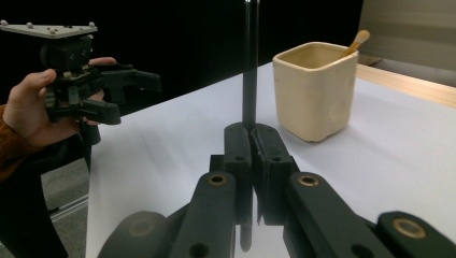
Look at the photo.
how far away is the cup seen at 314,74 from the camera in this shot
0.260 m
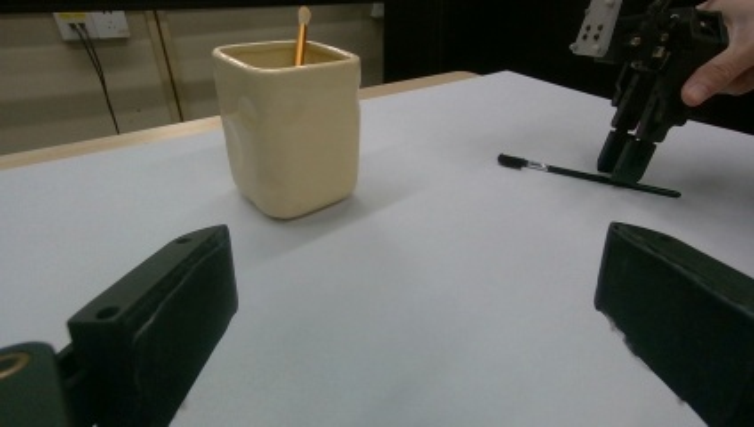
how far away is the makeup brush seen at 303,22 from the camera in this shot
0.296 m
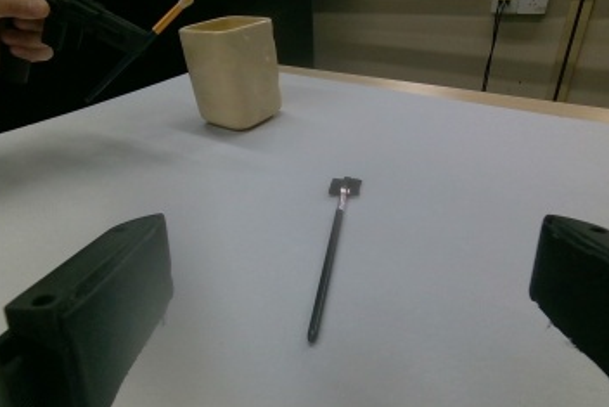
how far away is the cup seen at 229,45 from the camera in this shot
0.381 m
